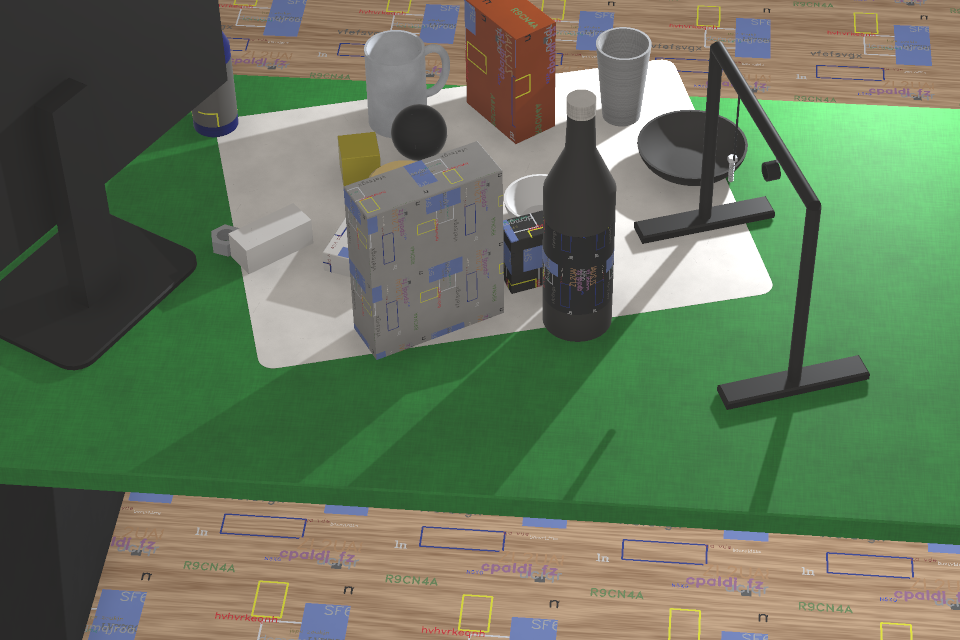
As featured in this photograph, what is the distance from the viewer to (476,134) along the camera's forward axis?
2631 mm

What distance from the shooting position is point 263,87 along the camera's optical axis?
2706 millimetres

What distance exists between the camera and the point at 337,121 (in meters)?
2.654

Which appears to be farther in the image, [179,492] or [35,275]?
[35,275]

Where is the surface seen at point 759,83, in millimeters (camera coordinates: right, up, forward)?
(504, 426, 3943)

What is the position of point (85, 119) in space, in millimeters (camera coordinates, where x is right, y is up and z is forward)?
(-409, 208, 2270)

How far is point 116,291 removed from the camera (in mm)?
2423

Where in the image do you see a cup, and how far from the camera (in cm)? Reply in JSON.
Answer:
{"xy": [622, 73], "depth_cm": 257.4}

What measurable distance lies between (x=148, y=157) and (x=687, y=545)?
1021mm

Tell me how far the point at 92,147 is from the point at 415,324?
38.9 centimetres

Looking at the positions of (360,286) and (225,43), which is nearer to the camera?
(360,286)

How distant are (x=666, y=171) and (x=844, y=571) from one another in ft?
2.675

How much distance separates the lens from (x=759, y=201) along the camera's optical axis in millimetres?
2514

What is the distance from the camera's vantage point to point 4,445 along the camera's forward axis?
2267 millimetres

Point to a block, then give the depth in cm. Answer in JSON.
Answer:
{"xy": [271, 238], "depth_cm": 244.5}

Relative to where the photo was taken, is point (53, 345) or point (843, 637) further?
point (843, 637)

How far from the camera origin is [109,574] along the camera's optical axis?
3127mm

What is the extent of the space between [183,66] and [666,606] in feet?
3.622

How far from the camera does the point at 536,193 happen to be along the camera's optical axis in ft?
8.296
